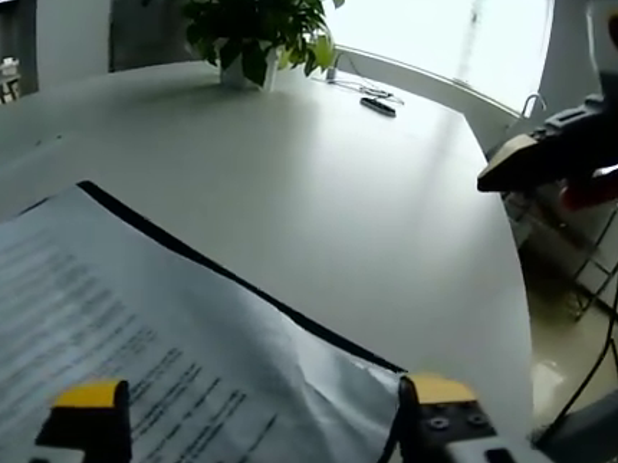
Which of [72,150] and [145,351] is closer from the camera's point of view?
[145,351]

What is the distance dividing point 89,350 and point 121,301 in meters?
0.04

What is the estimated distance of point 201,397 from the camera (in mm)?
108

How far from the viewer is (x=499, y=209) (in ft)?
1.28

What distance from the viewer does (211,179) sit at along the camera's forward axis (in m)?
0.27

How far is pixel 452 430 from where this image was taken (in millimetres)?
67

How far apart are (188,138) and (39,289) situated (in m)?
0.27

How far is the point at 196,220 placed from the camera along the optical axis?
218 mm

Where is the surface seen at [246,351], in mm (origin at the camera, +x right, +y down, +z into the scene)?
(-28, 56, 130)

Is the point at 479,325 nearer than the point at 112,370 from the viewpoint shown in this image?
No

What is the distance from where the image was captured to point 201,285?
15.9 cm

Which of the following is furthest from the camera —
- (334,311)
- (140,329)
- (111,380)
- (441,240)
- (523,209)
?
(523,209)

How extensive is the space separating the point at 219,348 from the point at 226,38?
2.058ft

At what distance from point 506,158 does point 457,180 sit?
32.3 cm

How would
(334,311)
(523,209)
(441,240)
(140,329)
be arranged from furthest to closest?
(523,209), (441,240), (334,311), (140,329)

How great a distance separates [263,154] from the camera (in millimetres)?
343

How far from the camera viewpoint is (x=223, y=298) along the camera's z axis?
0.506 feet

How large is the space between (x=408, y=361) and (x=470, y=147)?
2.312 feet

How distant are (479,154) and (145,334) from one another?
778 millimetres

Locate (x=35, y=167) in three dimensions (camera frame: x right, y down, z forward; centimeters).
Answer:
(-30.8, -7.9, 23.5)

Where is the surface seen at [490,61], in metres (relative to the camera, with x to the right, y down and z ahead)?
(1.314, -1.170, 1.584)

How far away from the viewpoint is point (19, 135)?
11.90 inches

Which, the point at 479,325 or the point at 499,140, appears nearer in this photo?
the point at 479,325
